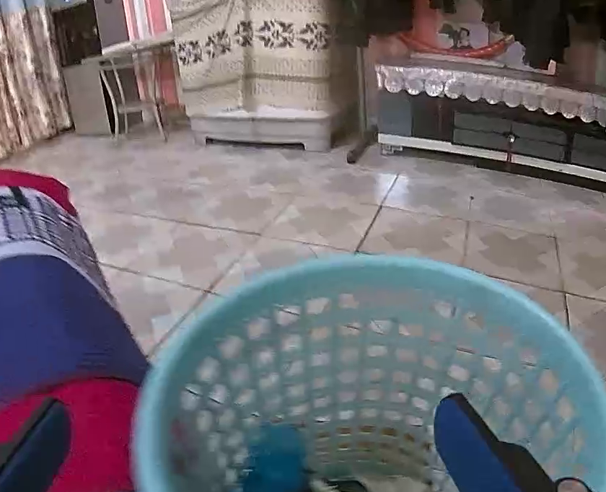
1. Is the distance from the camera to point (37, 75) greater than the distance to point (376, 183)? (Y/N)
Y
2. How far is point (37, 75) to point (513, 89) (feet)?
~9 feet
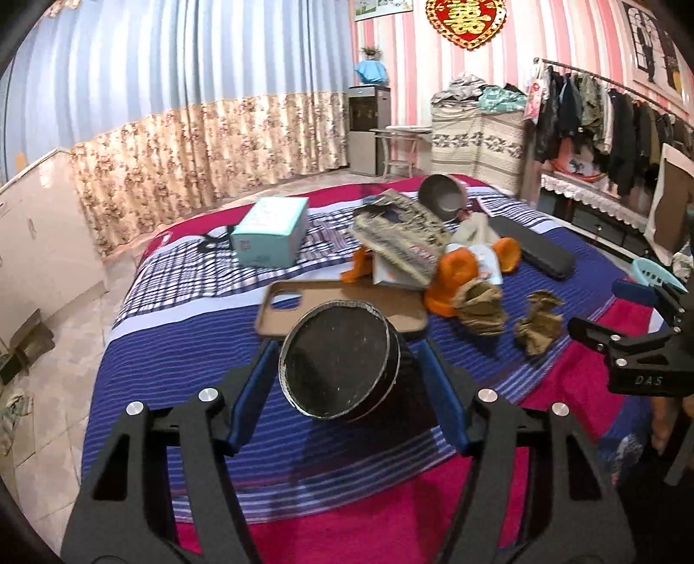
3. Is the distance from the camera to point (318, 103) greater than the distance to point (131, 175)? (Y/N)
Y
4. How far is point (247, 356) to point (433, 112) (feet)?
~8 feet
